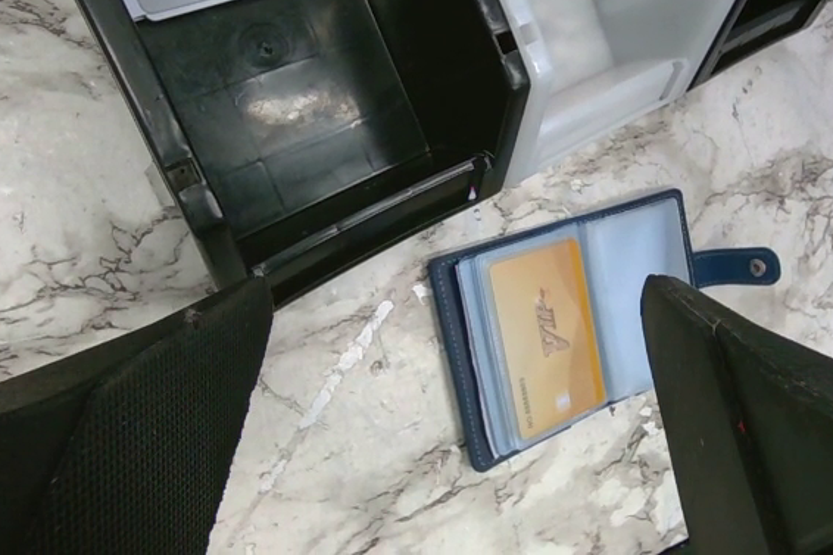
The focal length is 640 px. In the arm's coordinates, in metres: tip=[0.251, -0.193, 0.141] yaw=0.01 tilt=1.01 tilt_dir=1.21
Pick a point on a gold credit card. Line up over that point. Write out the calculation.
Gold credit card: pixel (534, 278)
Going straight down, the gripper lands at: (341, 269)
Gap right in the image ≈ 0.105 m
Gap up in the image ≈ -0.009 m
Image right, in the arm's axes = (cos(yaw), sin(yaw)) = (cos(0.01), sin(0.01)) = (1.000, 0.010)
Image up, in the arm's axes = (-sin(yaw), cos(yaw)) = (-0.010, 1.000)
Move = gap right × image right + gap up × image up = 0.105 × (1.000, 0.010) + (-0.009) × (-0.010, 1.000) = (0.105, -0.008) m
New position = tip + move = (0.251, -0.193) + (0.105, -0.008) = (0.356, -0.201) m
Length of the move = √(0.105² + (-0.008)²) = 0.105 m
Lined up already (within 0.02 m)? 0.105 ≥ 0.02, so no
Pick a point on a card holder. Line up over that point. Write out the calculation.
Card holder: pixel (626, 242)
Going straight down, the gripper lands at: (341, 269)
Gap right in the image ≈ 0.164 m
Gap up in the image ≈ 0.007 m
Image right, in the arm's axes = (cos(yaw), sin(yaw)) = (cos(0.01), sin(0.01)) = (1.000, 0.010)
Image up, in the arm's axes = (-sin(yaw), cos(yaw)) = (-0.010, 1.000)
Move = gap right × image right + gap up × image up = 0.164 × (1.000, 0.010) + 0.007 × (-0.010, 1.000) = (0.164, 0.009) m
New position = tip + move = (0.251, -0.193) + (0.164, 0.009) = (0.415, -0.184) m
Length of the move = √(0.164² + 0.009²) = 0.164 m
Lined up already (within 0.02 m)? 0.164 ≥ 0.02, so no
